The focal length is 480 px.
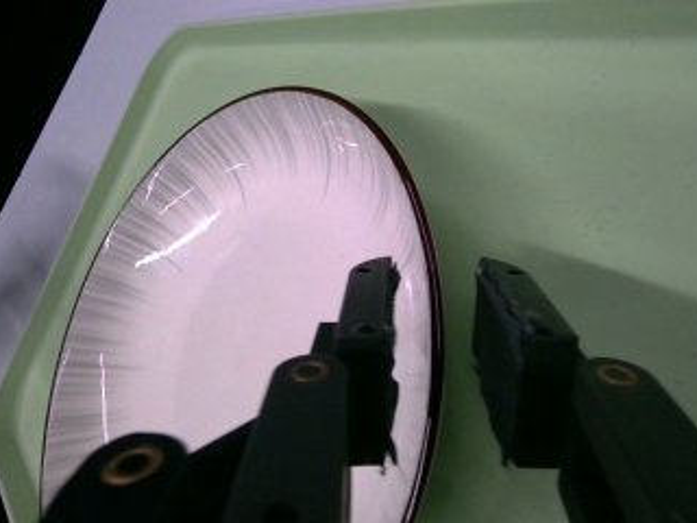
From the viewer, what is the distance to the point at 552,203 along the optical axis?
12.0 cm

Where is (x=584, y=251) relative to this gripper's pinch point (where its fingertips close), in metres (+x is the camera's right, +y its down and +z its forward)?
(0.040, -0.009, 0.000)

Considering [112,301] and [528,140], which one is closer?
[528,140]

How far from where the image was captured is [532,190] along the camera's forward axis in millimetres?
125

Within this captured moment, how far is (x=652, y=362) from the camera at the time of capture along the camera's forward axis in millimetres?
96

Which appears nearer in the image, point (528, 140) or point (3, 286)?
point (528, 140)

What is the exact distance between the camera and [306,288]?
0.165 meters

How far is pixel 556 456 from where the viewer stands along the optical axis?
7.2 centimetres

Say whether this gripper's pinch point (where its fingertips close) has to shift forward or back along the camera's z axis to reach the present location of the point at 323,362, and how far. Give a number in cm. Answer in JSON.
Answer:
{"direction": "back", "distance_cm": 4.3}

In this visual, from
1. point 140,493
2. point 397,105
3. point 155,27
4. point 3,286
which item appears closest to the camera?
point 140,493

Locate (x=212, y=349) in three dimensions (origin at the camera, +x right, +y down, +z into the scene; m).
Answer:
(-0.052, 0.034, 0.189)

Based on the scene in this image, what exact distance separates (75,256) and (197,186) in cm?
15.9

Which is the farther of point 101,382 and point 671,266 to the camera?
point 101,382

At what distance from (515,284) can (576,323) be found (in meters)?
0.035

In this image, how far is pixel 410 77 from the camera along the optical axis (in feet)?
0.539

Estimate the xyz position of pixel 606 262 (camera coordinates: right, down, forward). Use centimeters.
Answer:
(6.1, 0.0, 10.8)

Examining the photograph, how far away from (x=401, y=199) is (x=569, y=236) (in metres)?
0.046

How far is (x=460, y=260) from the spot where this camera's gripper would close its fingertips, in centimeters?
2.7

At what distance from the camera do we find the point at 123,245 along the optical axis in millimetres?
207

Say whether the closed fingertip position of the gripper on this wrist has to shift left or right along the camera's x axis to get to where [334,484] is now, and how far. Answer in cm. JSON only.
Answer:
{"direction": "left", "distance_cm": 1.9}

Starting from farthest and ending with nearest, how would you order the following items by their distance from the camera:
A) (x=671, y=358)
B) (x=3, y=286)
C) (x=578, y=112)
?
1. (x=3, y=286)
2. (x=578, y=112)
3. (x=671, y=358)

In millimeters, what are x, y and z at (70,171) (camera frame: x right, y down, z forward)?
(-211, -69, 379)

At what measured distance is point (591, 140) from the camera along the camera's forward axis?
117 millimetres

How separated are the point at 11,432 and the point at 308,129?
272 millimetres

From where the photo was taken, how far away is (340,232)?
155mm

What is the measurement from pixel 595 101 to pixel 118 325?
194 mm

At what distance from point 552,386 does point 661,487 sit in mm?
24
